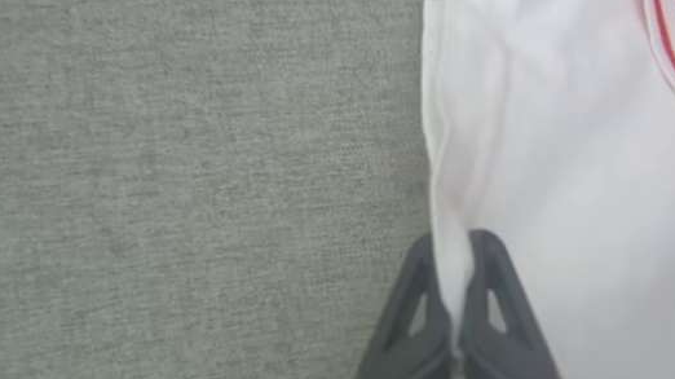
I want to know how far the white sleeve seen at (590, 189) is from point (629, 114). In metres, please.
0.026
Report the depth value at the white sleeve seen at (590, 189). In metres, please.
0.158
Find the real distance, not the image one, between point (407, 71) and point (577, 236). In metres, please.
0.066
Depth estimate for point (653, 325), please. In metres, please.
0.155
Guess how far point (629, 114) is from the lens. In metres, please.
0.165
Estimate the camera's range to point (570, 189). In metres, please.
0.158
